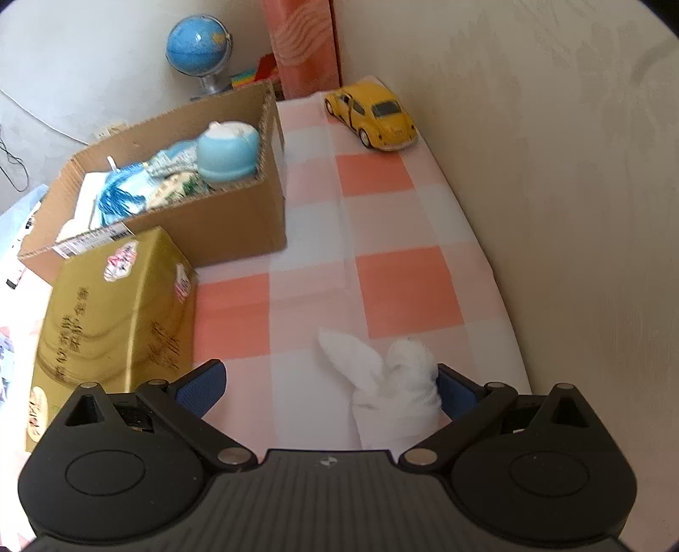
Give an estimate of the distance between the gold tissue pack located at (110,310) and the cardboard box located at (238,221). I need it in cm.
About 8.8 cm, straight-line.

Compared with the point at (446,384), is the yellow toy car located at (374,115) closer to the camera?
No

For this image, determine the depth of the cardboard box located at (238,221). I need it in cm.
The cardboard box located at (238,221) sits about 17.6 cm away.

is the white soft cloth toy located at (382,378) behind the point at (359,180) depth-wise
No

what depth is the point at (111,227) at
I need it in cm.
I'd estimate 16.0 cm.

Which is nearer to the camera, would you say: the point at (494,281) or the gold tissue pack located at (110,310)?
The gold tissue pack located at (110,310), it seems.

